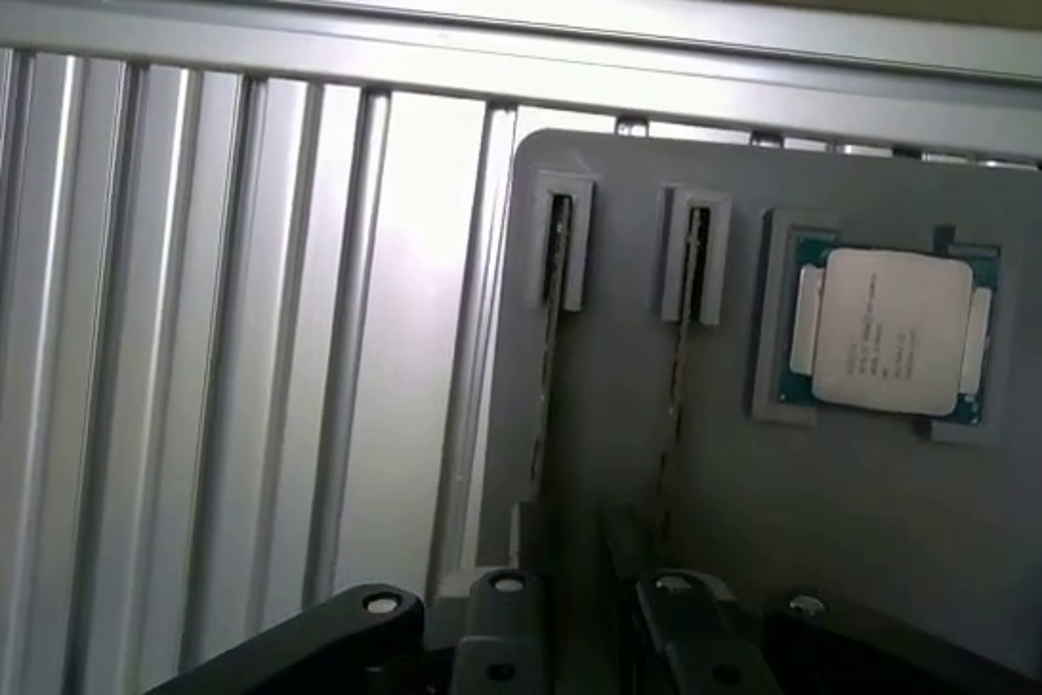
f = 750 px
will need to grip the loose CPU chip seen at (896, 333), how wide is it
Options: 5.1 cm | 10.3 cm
5.1 cm
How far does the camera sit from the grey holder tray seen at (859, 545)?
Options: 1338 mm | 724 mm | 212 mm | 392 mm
212 mm
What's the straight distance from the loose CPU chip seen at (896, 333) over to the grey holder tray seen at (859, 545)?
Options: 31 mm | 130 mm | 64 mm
64 mm
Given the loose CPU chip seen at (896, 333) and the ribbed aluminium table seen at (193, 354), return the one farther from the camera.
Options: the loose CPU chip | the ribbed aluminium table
the ribbed aluminium table
